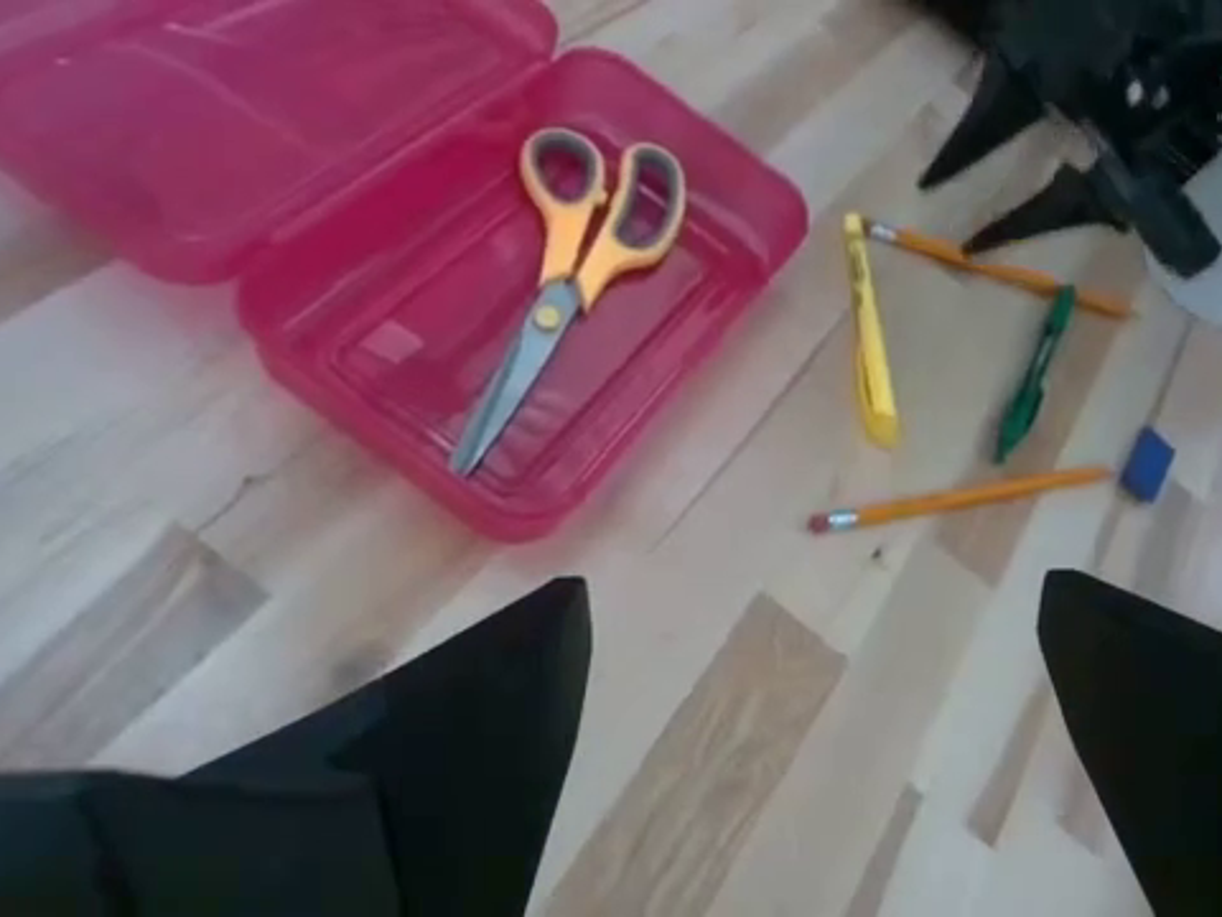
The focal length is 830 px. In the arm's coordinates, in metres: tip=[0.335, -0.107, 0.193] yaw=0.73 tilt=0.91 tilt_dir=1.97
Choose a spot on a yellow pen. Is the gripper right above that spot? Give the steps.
Yellow pen: pixel (877, 408)
Going straight down, the gripper lands at: (536, 787)
Gap right in the image ~ 0.137 m
Gap up in the image ~ 0.171 m
Image right, in the arm's axes = (cos(yaw), sin(yaw)) = (cos(0.73), sin(0.73)) = (0.745, 0.667)
Image up, in the arm's axes = (-sin(yaw), cos(yaw)) = (-0.667, 0.745)
Move = gap right * image right + gap up * image up = 0.137 * (0.745, 0.667) + 0.171 * (-0.667, 0.745) = (-0.012, 0.219) m
Target = tip + move = (0.335, -0.107) + (-0.012, 0.219) = (0.323, 0.112) m
Distance to move = sqrt((-0.012)**2 + 0.219**2) = 0.219 m
Lined up (within 0.02 m)? 0.219 >= 0.02, so no
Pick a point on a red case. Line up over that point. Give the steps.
Red case: pixel (278, 138)
Going straight down, the gripper lands at: (536, 787)
Gap right in the image ~ -0.133 m
Gap up in the image ~ 0.241 m
Image right, in the arm's axes = (cos(yaw), sin(yaw)) = (cos(0.73), sin(0.73)) = (0.745, 0.667)
Image up, in the arm's axes = (-sin(yaw), cos(yaw)) = (-0.667, 0.745)
Move = gap right * image right + gap up * image up = -0.133 * (0.745, 0.667) + 0.241 * (-0.667, 0.745) = (-0.260, 0.091) m
Target = tip + move = (0.335, -0.107) + (-0.260, 0.091) = (0.075, -0.016) m
Distance to move = sqrt((-0.260)**2 + 0.091**2) = 0.275 m
Lined up before moving (within 0.02 m)? 0.275 >= 0.02, so no
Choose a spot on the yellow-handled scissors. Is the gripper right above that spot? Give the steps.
Yellow-handled scissors: pixel (635, 240)
Going straight down, the gripper lands at: (536, 787)
Gap right in the image ~ 0.017 m
Gap up in the image ~ 0.237 m
Image right, in the arm's axes = (cos(yaw), sin(yaw)) = (cos(0.73), sin(0.73)) = (0.745, 0.667)
Image up, in the arm's axes = (-sin(yaw), cos(yaw)) = (-0.667, 0.745)
Move = gap right * image right + gap up * image up = 0.017 * (0.745, 0.667) + 0.237 * (-0.667, 0.745) = (-0.145, 0.188) m
Target = tip + move = (0.335, -0.107) + (-0.145, 0.188) = (0.190, 0.081) m
Distance to move = sqrt((-0.145)**2 + 0.188**2) = 0.237 m
Lined up (within 0.02 m)? 0.237 >= 0.02, so no
